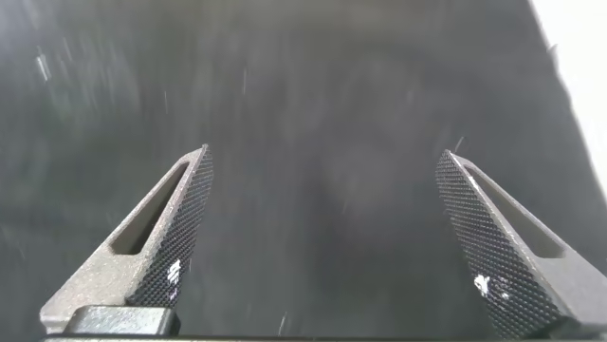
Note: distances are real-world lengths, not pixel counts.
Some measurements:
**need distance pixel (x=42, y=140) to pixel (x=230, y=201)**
Approx. 14.7 cm

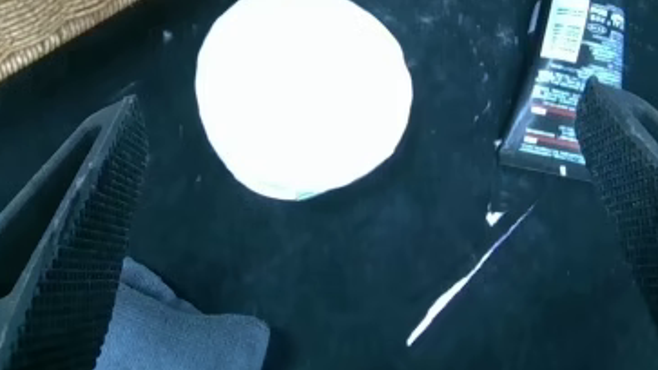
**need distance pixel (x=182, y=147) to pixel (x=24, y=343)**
Approx. 22.8 cm

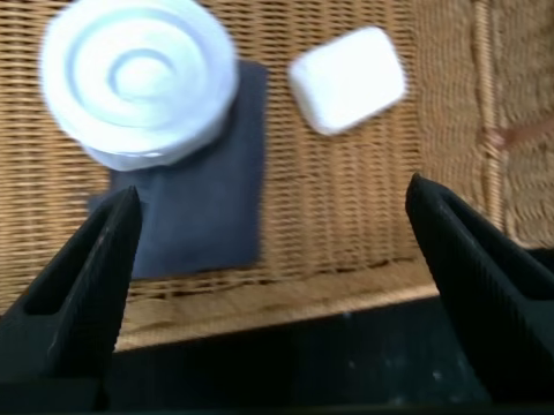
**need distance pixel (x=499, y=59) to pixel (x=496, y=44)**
Approx. 1.2 cm

